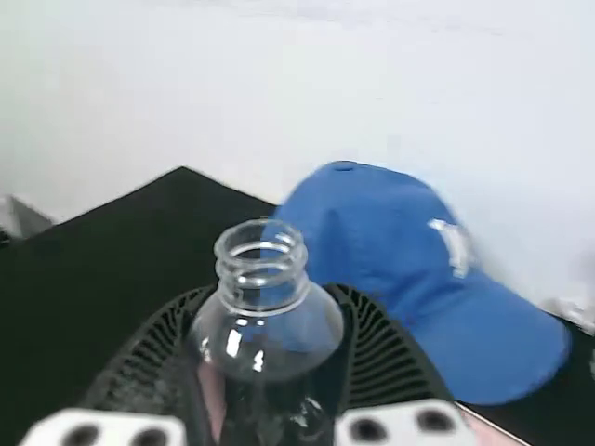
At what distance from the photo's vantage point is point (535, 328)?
321 mm

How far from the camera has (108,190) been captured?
0.836m

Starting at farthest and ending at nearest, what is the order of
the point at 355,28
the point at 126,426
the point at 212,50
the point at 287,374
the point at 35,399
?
1. the point at 212,50
2. the point at 355,28
3. the point at 35,399
4. the point at 287,374
5. the point at 126,426

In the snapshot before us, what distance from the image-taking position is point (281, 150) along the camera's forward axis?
0.500 metres

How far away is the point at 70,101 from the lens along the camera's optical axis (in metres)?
0.744

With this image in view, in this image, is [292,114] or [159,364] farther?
[292,114]

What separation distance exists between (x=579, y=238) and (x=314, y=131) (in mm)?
265

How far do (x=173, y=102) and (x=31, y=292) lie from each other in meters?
0.308

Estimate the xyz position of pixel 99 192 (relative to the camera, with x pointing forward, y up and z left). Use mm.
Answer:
(861, 55, 394)

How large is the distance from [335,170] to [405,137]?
0.371 ft

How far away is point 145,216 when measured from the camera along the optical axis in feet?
1.534

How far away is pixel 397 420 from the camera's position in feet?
0.249

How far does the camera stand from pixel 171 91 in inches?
22.24

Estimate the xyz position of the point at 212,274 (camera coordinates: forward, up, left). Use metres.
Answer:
(0.390, -0.051, 0.074)

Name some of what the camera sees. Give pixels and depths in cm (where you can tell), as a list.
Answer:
- clear bottle (262,316)
- blue cap (410,279): 31.4 cm

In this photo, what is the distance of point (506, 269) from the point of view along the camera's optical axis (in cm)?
40.6

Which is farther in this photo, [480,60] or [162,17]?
[162,17]

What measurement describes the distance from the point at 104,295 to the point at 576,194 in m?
0.406
